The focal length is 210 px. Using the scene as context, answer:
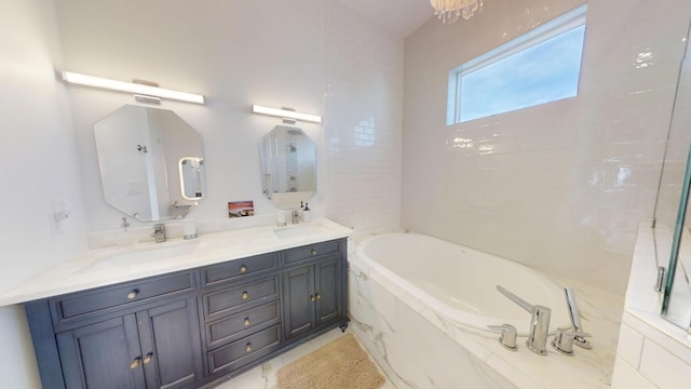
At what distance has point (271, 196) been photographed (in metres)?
1.89

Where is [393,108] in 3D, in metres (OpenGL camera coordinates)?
(0.58, 1.04, -2.54)

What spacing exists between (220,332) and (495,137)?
98.3 inches

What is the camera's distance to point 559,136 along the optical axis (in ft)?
4.80

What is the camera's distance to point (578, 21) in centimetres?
142

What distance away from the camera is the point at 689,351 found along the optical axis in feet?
1.39

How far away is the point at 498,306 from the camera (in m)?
1.74

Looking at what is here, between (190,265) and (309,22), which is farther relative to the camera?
(309,22)

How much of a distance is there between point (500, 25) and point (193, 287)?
9.51 ft

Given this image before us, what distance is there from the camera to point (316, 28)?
6.48ft

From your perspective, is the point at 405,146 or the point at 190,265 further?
the point at 405,146

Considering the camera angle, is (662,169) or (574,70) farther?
(574,70)

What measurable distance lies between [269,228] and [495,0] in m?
2.66

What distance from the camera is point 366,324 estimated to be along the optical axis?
5.30 ft

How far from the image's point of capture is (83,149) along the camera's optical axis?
1283 mm

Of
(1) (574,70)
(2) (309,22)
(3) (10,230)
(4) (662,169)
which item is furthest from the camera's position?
(2) (309,22)

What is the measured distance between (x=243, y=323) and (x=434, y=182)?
2133 millimetres

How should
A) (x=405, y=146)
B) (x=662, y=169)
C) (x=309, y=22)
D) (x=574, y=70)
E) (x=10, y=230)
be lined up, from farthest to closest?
(x=405, y=146) → (x=309, y=22) → (x=574, y=70) → (x=662, y=169) → (x=10, y=230)

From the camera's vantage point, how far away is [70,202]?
3.92 ft

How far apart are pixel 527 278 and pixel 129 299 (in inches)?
97.4

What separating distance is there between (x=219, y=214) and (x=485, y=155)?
233cm

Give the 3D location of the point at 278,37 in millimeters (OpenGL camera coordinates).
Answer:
(-581, 1352, -1807)

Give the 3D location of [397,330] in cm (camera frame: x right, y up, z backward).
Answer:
(33, -85, -132)
